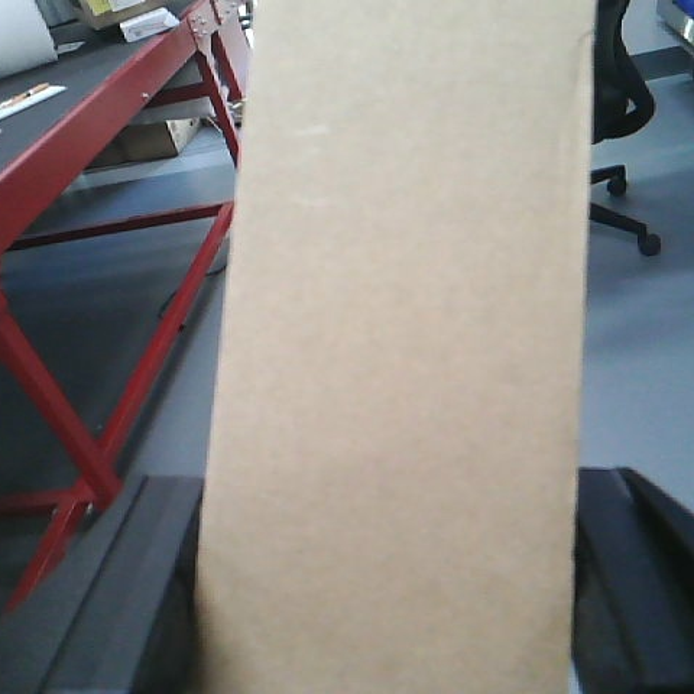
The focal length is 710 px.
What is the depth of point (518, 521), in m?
0.086
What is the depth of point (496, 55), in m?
0.096
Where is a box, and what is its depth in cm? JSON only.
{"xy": [399, 331], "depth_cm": 9.0}
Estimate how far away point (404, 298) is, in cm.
9.0
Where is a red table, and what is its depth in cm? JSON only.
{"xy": [70, 161], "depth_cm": 143.7}
